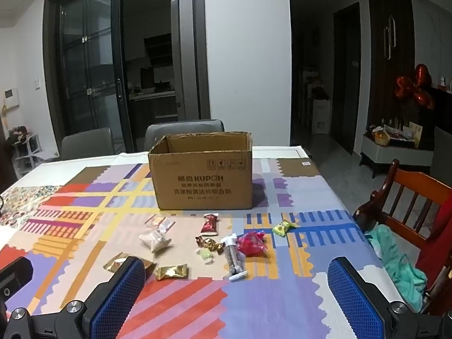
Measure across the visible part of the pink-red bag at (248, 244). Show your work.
Physical span ~ 5.0 cm
Edge pixels: (237, 245), (265, 243)
Span in the image = sqrt((265 - 237)**2 + (245 - 243)**2) = 28 px
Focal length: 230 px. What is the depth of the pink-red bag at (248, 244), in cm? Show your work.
Distance = focal length * physical span / span in the image = 230 * 5.0 / 28 = 41.1 cm
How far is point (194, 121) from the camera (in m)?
0.974
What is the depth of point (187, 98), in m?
1.694
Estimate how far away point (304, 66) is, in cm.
357.6
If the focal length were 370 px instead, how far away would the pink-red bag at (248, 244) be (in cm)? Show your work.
Distance = focal length * physical span / span in the image = 370 * 5.0 / 28 = 66.1 cm
